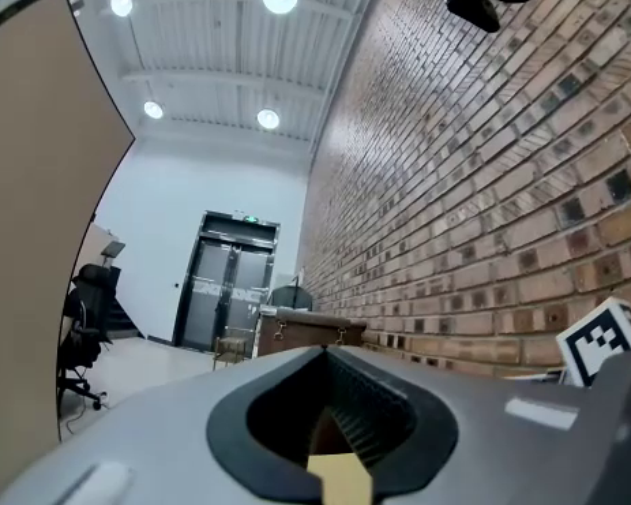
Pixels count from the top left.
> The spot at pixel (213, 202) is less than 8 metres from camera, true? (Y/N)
Y
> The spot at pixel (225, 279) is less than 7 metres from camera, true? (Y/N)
Y
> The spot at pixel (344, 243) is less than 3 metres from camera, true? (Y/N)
Y
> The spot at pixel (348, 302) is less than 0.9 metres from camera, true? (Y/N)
N
